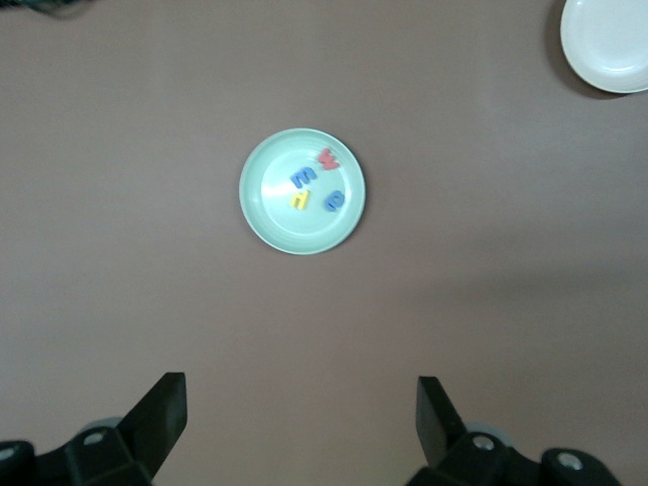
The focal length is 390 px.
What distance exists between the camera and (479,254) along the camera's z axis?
0.65m

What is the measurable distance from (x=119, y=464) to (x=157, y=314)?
0.66m

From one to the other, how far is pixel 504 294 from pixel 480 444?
60.4cm

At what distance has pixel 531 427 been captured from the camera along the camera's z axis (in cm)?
67.2

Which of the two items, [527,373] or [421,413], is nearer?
[421,413]

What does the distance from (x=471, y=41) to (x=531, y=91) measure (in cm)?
12.3

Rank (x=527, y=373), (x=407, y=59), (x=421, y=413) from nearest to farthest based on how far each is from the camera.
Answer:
(x=421, y=413) → (x=407, y=59) → (x=527, y=373)

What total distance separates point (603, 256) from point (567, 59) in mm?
316

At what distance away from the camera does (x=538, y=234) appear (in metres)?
0.64

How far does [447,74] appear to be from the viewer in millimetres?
619

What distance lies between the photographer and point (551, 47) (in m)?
0.60

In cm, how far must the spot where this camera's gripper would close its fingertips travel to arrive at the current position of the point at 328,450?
61.5

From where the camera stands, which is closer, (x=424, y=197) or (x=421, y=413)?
(x=421, y=413)

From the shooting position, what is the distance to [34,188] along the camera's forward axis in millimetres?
681

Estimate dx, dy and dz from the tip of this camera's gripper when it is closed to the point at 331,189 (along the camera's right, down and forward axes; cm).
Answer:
(1.8, -15.6, 48.0)

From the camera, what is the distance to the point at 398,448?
692 mm

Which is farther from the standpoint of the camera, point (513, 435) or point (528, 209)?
point (513, 435)

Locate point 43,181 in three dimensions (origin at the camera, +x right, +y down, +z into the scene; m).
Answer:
(-0.496, -0.114, 0.678)

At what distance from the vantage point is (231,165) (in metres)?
0.66

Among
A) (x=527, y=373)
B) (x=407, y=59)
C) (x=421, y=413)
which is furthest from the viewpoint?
(x=527, y=373)

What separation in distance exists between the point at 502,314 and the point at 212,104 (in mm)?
597

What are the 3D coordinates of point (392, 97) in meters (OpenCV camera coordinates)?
(0.105, -0.240, 0.628)

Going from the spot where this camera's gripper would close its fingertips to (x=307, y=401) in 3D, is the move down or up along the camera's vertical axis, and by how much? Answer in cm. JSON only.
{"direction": "down", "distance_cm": 21.1}

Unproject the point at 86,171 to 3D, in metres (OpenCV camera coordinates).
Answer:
(-0.415, -0.131, 0.672)

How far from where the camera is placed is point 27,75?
25.99 inches

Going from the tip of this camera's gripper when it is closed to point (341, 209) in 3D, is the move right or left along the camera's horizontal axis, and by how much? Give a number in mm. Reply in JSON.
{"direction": "right", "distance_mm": 34}

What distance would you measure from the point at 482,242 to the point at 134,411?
0.61 metres
